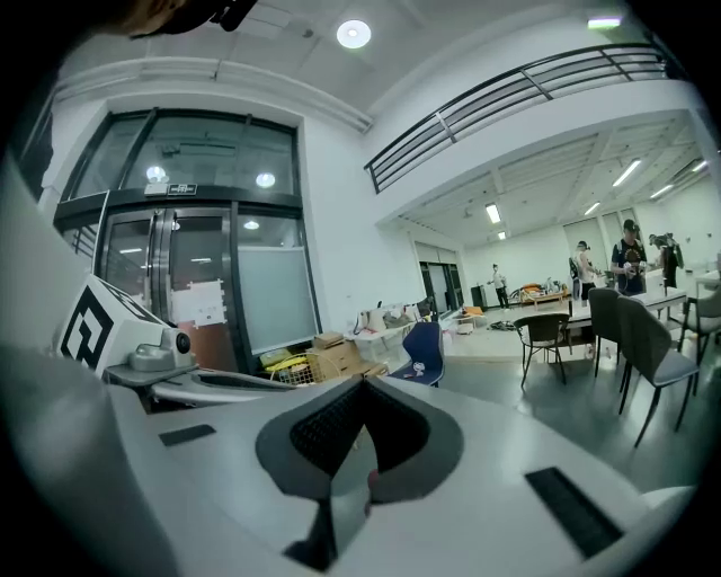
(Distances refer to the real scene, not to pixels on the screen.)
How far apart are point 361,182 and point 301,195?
49.53 inches

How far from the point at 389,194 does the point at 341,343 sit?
97.83 inches

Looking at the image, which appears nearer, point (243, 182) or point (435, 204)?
point (243, 182)

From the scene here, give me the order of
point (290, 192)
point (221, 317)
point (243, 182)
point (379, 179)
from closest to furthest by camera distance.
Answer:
point (221, 317) → point (243, 182) → point (290, 192) → point (379, 179)

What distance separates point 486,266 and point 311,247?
5.861 m

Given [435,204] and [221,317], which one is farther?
[435,204]

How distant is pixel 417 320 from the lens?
2035mm

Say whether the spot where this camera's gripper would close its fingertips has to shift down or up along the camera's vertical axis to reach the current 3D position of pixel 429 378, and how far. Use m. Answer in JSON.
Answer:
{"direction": "down", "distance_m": 0.644}

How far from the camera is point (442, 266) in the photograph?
5513mm

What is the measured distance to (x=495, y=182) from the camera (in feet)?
6.729

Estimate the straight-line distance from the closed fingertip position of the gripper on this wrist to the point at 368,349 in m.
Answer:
1.794

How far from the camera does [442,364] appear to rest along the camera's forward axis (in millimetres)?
1212

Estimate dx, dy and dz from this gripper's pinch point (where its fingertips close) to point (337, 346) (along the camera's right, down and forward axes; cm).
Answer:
(-26.3, 56.4, 168.0)

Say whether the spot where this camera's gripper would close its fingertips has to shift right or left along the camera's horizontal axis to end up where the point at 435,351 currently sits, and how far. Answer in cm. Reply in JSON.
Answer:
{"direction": "right", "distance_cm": 58.4}

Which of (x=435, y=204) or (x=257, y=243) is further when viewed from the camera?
(x=435, y=204)

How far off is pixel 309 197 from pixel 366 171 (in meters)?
1.690

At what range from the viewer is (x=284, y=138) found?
245.3 cm

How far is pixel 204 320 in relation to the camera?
1.468m

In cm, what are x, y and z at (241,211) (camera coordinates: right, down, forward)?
(-161.1, -104.6, 189.1)

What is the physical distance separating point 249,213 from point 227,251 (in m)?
0.658

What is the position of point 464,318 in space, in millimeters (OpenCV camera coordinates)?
(2916, 822, 4424)

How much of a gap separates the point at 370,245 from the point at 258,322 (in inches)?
81.30

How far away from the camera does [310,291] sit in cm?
240.1

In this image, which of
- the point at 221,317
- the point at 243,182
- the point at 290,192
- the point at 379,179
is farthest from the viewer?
the point at 379,179

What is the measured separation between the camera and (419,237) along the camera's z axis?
4132 mm

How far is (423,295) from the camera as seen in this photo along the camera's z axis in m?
3.741

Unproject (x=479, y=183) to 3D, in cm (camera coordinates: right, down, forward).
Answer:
(202.2, -184.2, 233.6)
